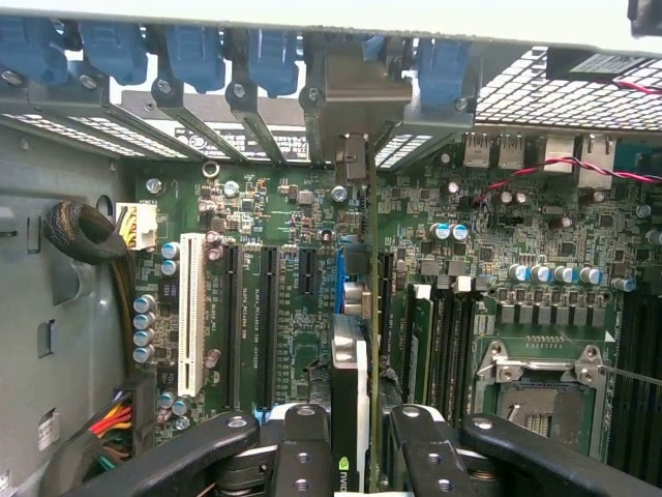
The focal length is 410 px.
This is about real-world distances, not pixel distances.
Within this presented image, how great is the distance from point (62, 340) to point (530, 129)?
231mm

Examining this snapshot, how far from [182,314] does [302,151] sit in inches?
4.12

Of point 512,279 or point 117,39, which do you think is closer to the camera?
point 117,39

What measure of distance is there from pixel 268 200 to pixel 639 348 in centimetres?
22.7

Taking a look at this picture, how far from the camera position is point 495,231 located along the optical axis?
225mm

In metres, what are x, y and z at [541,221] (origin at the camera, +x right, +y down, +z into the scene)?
(0.117, -0.018, 0.225)

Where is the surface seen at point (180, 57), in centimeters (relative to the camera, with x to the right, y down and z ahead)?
(-3.6, -4.7, 9.6)

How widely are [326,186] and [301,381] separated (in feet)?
0.360

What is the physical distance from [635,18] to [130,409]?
0.238 m

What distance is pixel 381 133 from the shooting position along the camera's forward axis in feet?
0.422

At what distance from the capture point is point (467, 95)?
11.1cm

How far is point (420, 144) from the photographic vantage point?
14.3 cm

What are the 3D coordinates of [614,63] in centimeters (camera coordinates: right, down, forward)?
(6.0, -4.0, 8.4)

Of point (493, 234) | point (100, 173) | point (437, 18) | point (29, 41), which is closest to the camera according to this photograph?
point (437, 18)

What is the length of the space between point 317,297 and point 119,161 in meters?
0.127

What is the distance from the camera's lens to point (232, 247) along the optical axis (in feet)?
0.712

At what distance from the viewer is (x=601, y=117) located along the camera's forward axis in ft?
0.555

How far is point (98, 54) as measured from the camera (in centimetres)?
9.9

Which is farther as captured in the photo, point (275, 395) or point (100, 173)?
point (275, 395)

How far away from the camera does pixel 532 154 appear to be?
0.210 meters

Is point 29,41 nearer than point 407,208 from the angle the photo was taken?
Yes

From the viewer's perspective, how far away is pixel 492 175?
0.724 ft

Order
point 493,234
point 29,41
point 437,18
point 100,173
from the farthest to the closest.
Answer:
point 493,234 > point 100,173 > point 29,41 > point 437,18
